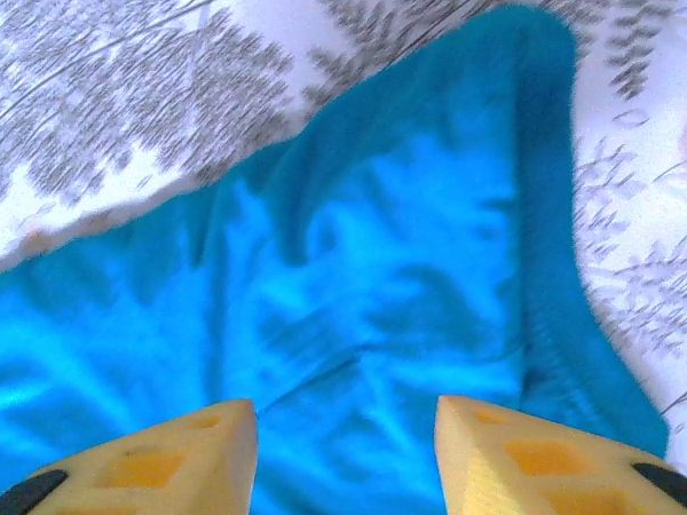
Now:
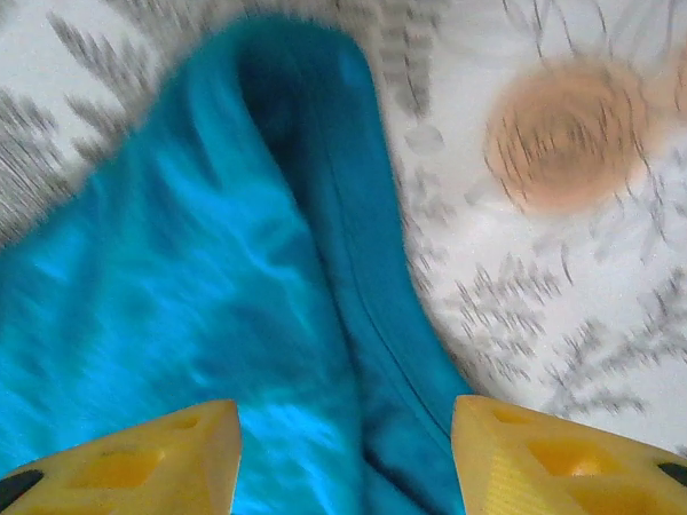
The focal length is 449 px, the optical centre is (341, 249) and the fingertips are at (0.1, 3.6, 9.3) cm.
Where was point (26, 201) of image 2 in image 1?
[244, 137]
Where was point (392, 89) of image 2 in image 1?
[611, 74]
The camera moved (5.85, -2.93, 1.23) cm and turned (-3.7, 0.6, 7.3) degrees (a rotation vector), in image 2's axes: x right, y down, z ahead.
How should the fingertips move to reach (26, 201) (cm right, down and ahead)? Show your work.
Match in image 1: (244, 137)
Lens distortion: small
Corrected for the turn = (244, 137) rotated by (3.7, -0.6, -7.3) degrees = (222, 119)
Shift in x = 222 − 26 = 196 px
Pixels from centre = 222 − 341 = -119 px
Depth = (focal length × move right − pixels from centre × move ahead) ÷ shift = (449 × 5.85 − (-119) × 1.23) ÷ 196 = (2626.65 − (-146.37)) ÷ 196 = 2773.02 ÷ 196 = 14.1 cm
Right of the camera = (x − centre x) × depth ÷ focal length = (26 − 341) × 14.1 ÷ 449 = -9.9 cm
Down from the camera = (y − centre y) × depth ÷ focal length = (201 − 249) × 14.1 ÷ 449 = -1.5 cm
From the fingertips = (right, down, depth) − fingertips = (-9.9, -1.5, 14.1) − (0.1, 3.6, 9.3) = (-10.0, -5.1, 4.8) cm
Between the fingers? no
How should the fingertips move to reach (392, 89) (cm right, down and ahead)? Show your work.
Match in image 1: (611, 74)
Lens distortion: small
Corrected for the turn = (611, 74) rotated by (3.7, -0.6, -7.3) degrees = (586, 7)
Shift in x = 586 − 392 = 194 px
Pixels from centre = 586 − 341 = 245 px
Depth = (focal length × move right − pixels from centre × move ahead) ÷ shift = (449 × 5.85 − 245 × 1.23) ÷ 194 = (2626.65 − 301.35) ÷ 194 = 2325.3 ÷ 194 = 12.0 cm
Right of the camera = (x − centre x) × depth ÷ focal length = (392 − 341) × 12.0 ÷ 449 = 1.4 cm
Down from the camera = (y − centre y) × depth ÷ focal length = (89 − 249) × 12.0 ÷ 449 = -4.3 cm
From the fingertips = (right, down, depth) − fingertips = (1.4, -4.3, 12.0) − (0.1, 3.6, 9.3) = (1.3, -7.9, 2.7) cm
Between the fingers? no
